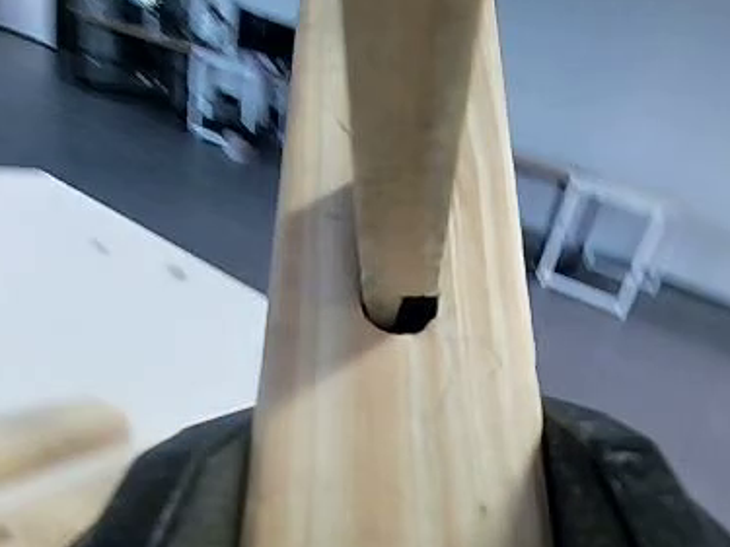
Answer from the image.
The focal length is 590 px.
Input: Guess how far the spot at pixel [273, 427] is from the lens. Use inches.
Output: about 3.2 in
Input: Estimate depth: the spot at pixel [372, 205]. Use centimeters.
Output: about 6.9 cm
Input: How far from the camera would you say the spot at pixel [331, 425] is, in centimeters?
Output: about 8.0 cm
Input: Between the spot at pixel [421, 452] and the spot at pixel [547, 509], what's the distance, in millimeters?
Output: about 18 mm
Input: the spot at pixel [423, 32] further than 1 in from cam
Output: yes
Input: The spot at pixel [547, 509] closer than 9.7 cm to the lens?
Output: yes
